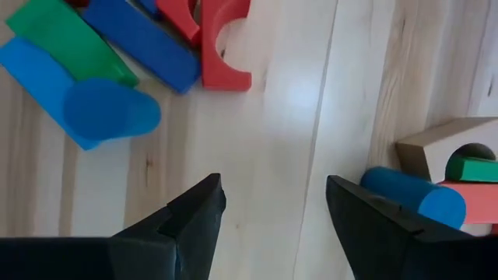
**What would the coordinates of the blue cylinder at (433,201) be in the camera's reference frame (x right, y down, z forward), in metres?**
(0.100, 0.033, 0.140)

